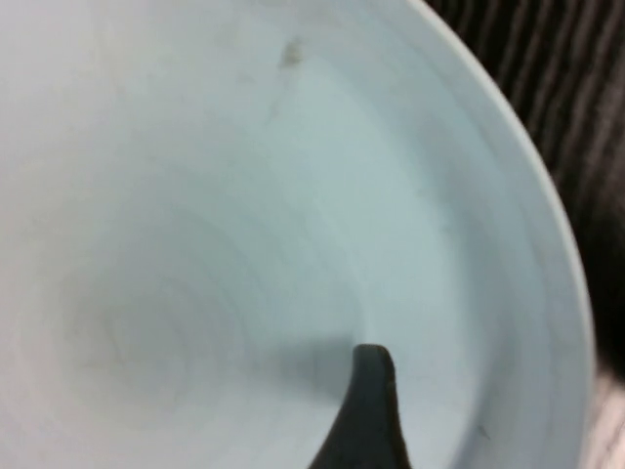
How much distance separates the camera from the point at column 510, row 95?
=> Looks like 0.12 metres.
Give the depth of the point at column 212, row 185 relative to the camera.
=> Around 0.13 metres.
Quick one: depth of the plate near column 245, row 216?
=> I'd estimate 0.13 metres.
